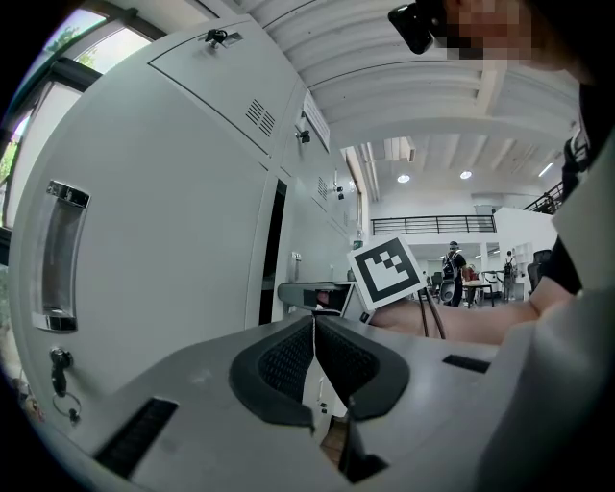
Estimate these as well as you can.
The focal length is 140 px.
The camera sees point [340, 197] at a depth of 56 cm.
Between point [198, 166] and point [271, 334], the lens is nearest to point [271, 334].
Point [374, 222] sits 640 cm from the camera.
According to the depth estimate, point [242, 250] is 20 cm from the camera.
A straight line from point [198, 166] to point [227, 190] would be 5 cm long.
